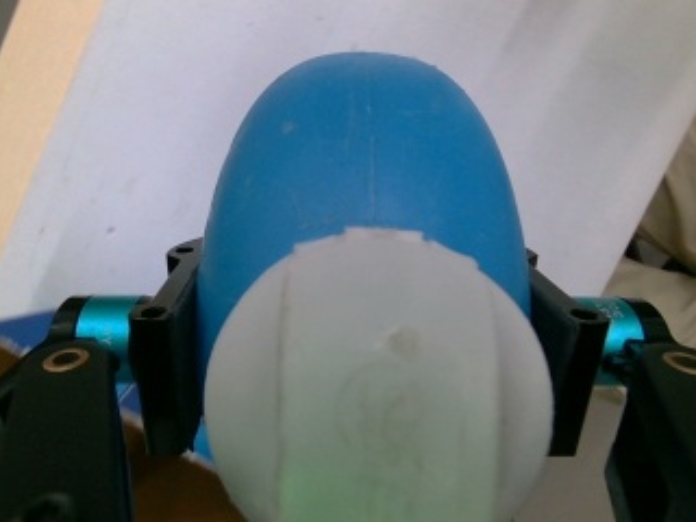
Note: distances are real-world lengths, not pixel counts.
Between the spot at [660, 342] and the spot at [531, 151], the distance is 0.350 meters.
The distance from the spot at [322, 120] to the spot at [657, 133] is 0.417 meters.
A string stretched from the spot at [466, 349] to the spot at [42, 286] would measure 0.470 meters.
